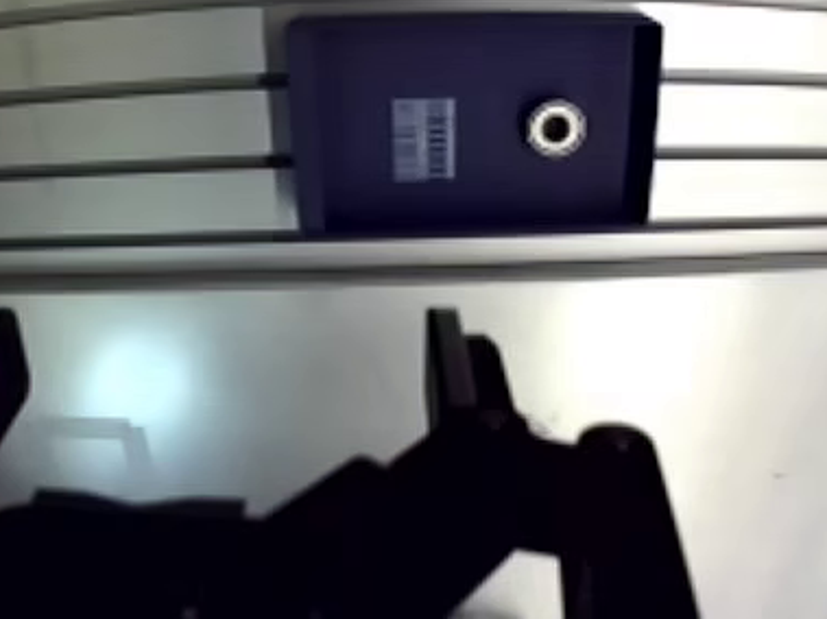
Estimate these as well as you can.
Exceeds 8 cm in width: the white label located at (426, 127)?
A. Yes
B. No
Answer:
B
